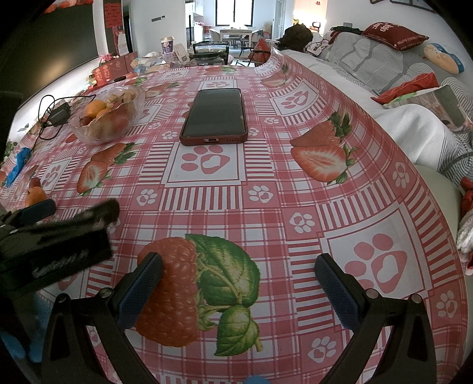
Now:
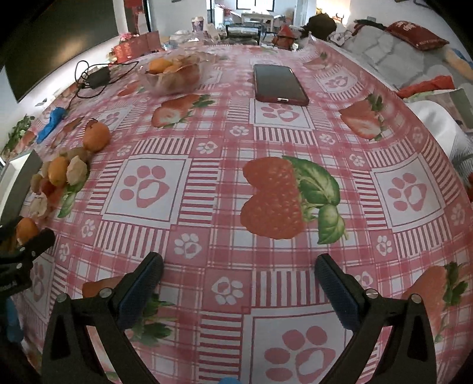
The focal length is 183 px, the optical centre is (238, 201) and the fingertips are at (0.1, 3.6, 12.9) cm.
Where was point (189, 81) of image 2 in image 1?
[116, 127]
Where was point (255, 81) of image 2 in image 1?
[188, 116]
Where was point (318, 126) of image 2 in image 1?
[251, 174]
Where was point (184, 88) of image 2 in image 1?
[112, 136]
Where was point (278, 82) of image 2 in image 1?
[216, 114]
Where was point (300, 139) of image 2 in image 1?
[218, 202]
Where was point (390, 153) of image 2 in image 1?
[357, 202]
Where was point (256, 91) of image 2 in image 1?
[182, 132]
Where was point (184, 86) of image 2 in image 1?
[111, 134]
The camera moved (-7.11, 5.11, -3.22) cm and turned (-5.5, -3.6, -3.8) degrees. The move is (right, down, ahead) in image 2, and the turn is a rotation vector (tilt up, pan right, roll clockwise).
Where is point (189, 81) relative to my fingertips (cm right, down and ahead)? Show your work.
In image 1: (116, 127)
Lens distortion: too large to triangulate
Depth ≈ 21.3 cm
Right of the camera ≈ -7.0 cm
Down from the camera ≈ -17.2 cm
Offset = (right, down, depth) - fingertips = (-7.0, -17.2, 21.3) - (0.1, 3.6, 12.9) = (-7.1, -20.8, 8.4) cm
Between the fingers? no
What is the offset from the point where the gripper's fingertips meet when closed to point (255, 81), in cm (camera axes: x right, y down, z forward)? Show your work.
In image 1: (188, 116)
Lens distortion: too large to triangulate
Depth ≈ 23.6 cm
Right of the camera ≈ 2.7 cm
Down from the camera ≈ -18.5 cm
Offset = (right, down, depth) - fingertips = (2.7, -18.5, 23.6) - (0.1, 3.6, 12.9) = (2.6, -22.1, 10.7) cm
Between the fingers? no
